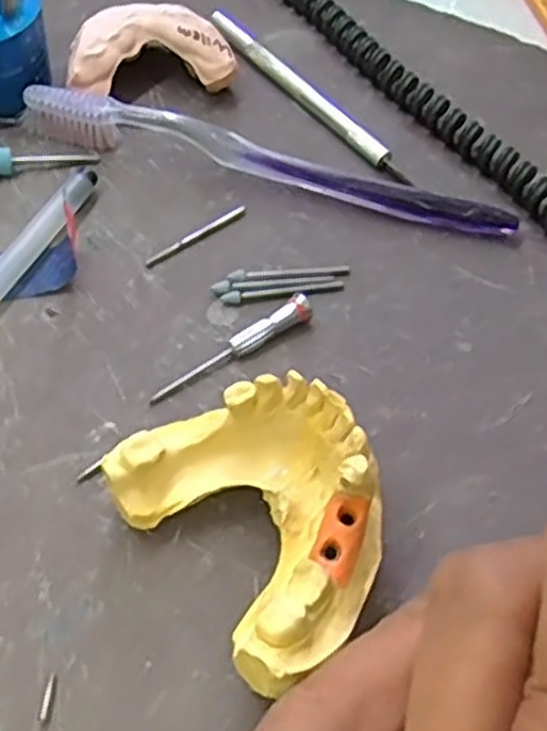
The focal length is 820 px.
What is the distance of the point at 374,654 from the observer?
0.14 meters

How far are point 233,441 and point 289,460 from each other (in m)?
0.02

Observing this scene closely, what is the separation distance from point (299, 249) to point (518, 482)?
0.10 metres

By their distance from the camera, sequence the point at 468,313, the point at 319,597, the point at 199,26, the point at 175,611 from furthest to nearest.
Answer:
the point at 199,26 → the point at 468,313 → the point at 175,611 → the point at 319,597

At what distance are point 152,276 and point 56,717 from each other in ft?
0.44

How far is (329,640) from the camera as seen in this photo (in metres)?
0.19

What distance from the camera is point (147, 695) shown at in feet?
0.66

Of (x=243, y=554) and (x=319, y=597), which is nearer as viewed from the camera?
(x=319, y=597)

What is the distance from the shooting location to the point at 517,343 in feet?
0.89

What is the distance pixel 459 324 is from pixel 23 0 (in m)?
0.20

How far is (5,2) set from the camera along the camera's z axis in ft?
0.93

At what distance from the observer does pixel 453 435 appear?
0.25 m

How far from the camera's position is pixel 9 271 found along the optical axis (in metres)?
0.27

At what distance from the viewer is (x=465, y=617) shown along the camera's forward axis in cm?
12.7

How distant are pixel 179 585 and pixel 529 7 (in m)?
0.33

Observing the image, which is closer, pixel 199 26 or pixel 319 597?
pixel 319 597

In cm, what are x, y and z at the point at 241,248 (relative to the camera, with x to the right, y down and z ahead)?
(-1.1, -4.1, 28.7)

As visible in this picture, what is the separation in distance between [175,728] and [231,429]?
2.79 inches

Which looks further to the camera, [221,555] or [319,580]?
[221,555]

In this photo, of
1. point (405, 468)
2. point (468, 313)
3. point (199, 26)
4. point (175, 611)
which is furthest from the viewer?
point (199, 26)

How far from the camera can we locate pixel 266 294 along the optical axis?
27.2cm

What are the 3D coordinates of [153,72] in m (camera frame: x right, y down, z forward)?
(-0.051, -0.124, 0.335)

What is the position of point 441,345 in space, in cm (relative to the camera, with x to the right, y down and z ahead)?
(5.4, -0.7, 27.0)
